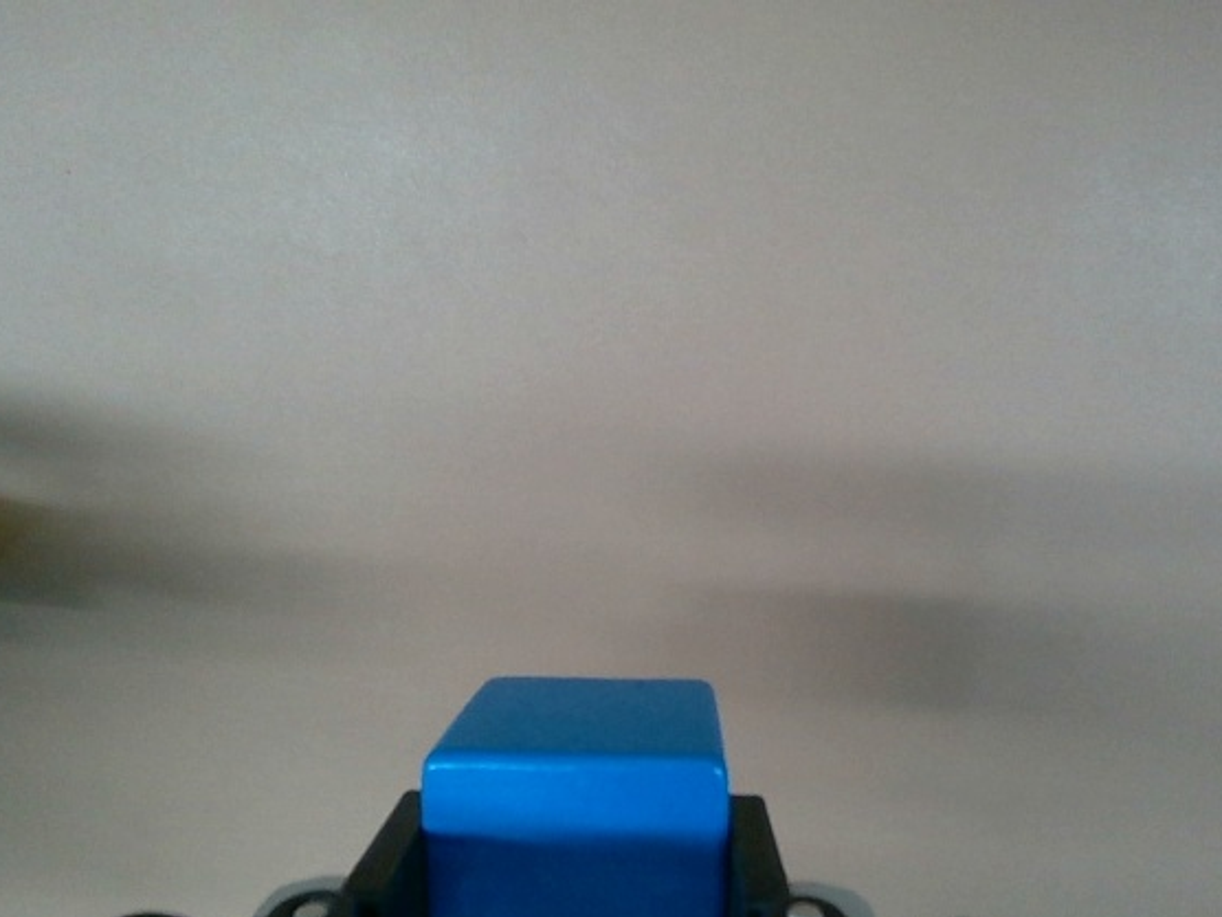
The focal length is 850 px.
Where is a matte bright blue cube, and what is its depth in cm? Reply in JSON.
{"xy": [574, 880], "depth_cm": 13.3}
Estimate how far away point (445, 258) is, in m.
0.380
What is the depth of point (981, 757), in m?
0.425
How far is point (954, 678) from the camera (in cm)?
41.5
